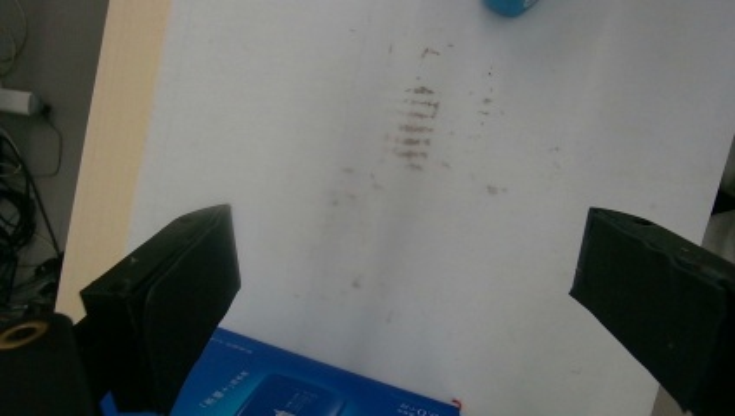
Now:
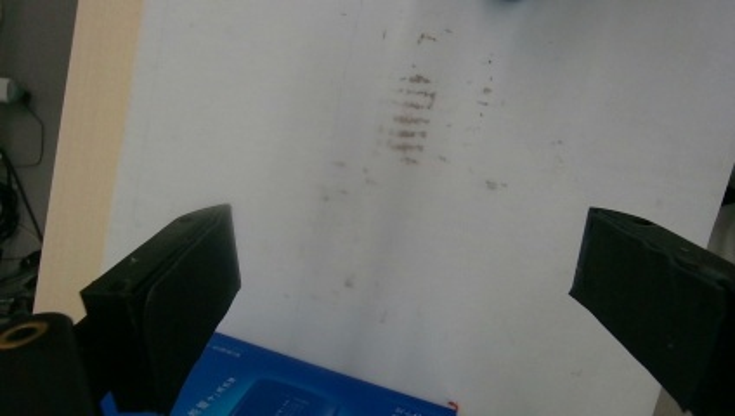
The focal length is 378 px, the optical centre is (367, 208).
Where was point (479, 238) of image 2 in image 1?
[481, 240]
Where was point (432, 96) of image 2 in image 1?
[435, 106]
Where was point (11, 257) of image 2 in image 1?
[26, 264]
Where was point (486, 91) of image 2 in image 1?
[486, 101]
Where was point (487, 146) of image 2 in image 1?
[488, 153]
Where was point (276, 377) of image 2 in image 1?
[286, 372]
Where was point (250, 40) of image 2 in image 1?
[265, 55]
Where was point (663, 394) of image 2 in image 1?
[662, 394]
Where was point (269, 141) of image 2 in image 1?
[281, 148]
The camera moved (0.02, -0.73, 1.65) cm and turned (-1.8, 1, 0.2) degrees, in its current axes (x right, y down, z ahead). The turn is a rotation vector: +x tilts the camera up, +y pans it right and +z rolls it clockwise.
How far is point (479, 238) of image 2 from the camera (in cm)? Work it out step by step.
Same point in image 1: (481, 240)
Lens distortion: small
Corrected for the turn = (481, 240) rotated by (1.8, -1, -0.2) degrees = (474, 228)
Shift in y = 228 - 238 = -10 px
Pixels from centre = 228 - 208 = 20 px
Depth = (focal length · move down - pixels from centre · move ahead) / shift = (378 · (-0.73) - 20 · 1.65) / (-10) = (-275.94 - 33) / (-10) = -308.94 / (-10) = 30.9 cm
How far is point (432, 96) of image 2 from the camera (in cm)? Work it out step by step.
Same point in image 1: (435, 106)
Lens distortion: small
Corrected for the turn = (435, 106) rotated by (1.8, -1, -0.2) degrees = (428, 93)
Shift in x = 428 - 432 = -4 px, too small to triangulate
Estimated depth ≈ 30.5 cm
